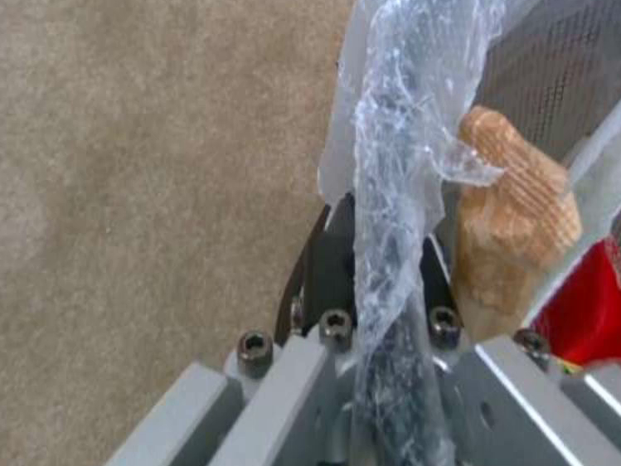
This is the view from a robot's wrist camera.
For this photo, is the point at (x=171, y=236) or the point at (x=267, y=60) closer to the camera?
Answer:
The point at (x=171, y=236).
How far from the camera would you say the point at (x=29, y=237) is?
Answer:
36.2 centimeters, roughly.
Is the separation between the point at (x=580, y=343) and the camera under 10 centimeters?
Answer:
no
How far away does the point at (x=118, y=398) sit from the point where this was shot?
Answer:
About 34.1 centimeters from the camera.
How far off is the point at (x=77, y=124) from whoever took this picture?
Answer:
I'd estimate 40.3 centimeters.
Please determine how far apart the point at (x=29, y=237) and the point at (x=580, y=343) are.
Answer:
~42.9 centimeters
Quick one: depth of the point at (x=468, y=218)?
Answer:
Approximately 14.3 centimeters.
